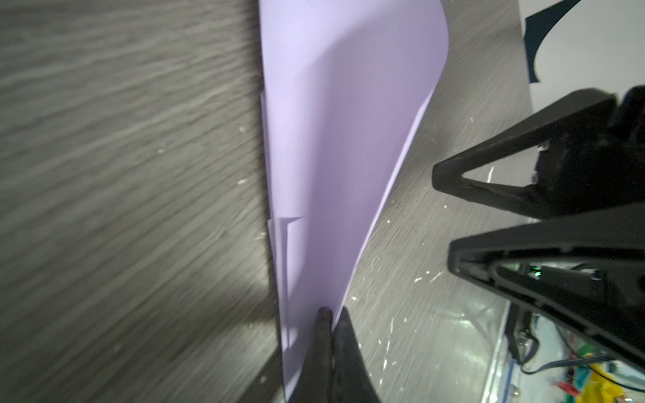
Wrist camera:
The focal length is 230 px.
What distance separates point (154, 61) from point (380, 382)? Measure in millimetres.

167 mm.

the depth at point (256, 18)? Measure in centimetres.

7.8 cm.

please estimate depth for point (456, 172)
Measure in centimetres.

12.3 cm.

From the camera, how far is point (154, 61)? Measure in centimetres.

6.3 cm.

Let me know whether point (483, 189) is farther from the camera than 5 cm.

Yes.

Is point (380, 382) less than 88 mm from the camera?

No.

